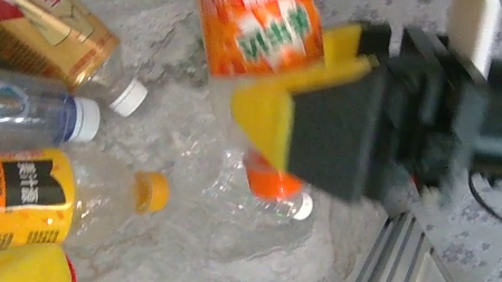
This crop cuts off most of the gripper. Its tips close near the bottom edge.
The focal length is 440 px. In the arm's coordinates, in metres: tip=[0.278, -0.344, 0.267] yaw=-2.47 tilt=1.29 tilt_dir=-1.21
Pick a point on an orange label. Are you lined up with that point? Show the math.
Orange label: at (257, 19)
Where the gripper would land if lowered straight down: below the picture
Gap right in the picture ≈ 0.009 m
Gap up in the picture ≈ 0.113 m
Picture right, in the arm's axes = (cos(yaw), sin(yaw)) = (cos(-2.47), sin(-2.47)) = (-0.783, -0.622)
Picture up, in the arm's axes = (-sin(yaw), cos(yaw)) = (0.622, -0.783)
Move = gap right * picture right + gap up * picture up = 0.009 * (-0.783, -0.622) + 0.113 * (0.622, -0.783) = (0.063, -0.094) m
Goal = tip + move = (0.278, -0.344) + (0.063, -0.094) = (0.341, -0.438) m
Length of the move = sqrt(0.063^2 + (-0.094)^2) = 0.113 m
Lined up (within 0.02 m)? 0.113 >= 0.02, so no
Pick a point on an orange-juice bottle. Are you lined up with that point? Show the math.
Orange-juice bottle: at (6, 198)
Where the gripper would land if lowered straight down: below the picture
Gap right in the picture ≈ -0.021 m
Gap up in the picture ≈ 0.080 m
Picture right, in the arm's axes = (cos(yaw), sin(yaw)) = (cos(-2.47), sin(-2.47)) = (-0.783, -0.622)
Picture up, in the arm's axes = (-sin(yaw), cos(yaw)) = (0.622, -0.783)
Move = gap right * picture right + gap up * picture up = -0.021 * (-0.783, -0.622) + 0.080 * (0.622, -0.783) = (0.066, -0.050) m
Goal = tip + move = (0.278, -0.344) + (0.066, -0.050) = (0.344, -0.394) m
Length of the move = sqrt(0.066^2 + (-0.050)^2) = 0.083 m
Lined up (within 0.02 m)? 0.083 >= 0.02, so no
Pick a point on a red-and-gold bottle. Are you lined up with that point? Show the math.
Red-and-gold bottle: at (17, 2)
Where the gripper would land if lowered straight down: below the picture
Gap right in the picture ≈ -0.065 m
Gap up in the picture ≈ 0.203 m
Picture right, in the arm's axes = (cos(yaw), sin(yaw)) = (cos(-2.47), sin(-2.47)) = (-0.783, -0.622)
Picture up, in the arm's axes = (-sin(yaw), cos(yaw)) = (0.622, -0.783)
Move = gap right * picture right + gap up * picture up = -0.065 * (-0.783, -0.622) + 0.203 * (0.622, -0.783) = (0.177, -0.119) m
Goal = tip + move = (0.278, -0.344) + (0.177, -0.119) = (0.455, -0.463) m
Length of the move = sqrt(0.177^2 + (-0.119)^2) = 0.213 m
Lined up (within 0.02 m)? 0.213 >= 0.02, so no
